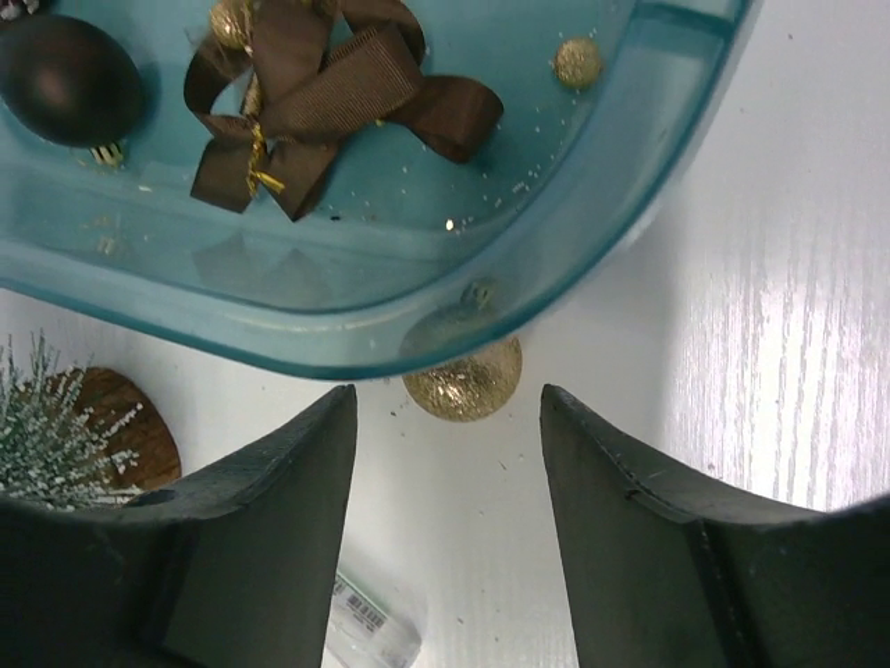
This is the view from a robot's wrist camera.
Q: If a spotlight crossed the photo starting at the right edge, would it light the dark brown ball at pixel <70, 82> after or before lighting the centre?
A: after
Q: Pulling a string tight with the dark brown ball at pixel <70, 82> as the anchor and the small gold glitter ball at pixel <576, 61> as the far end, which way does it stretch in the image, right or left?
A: right
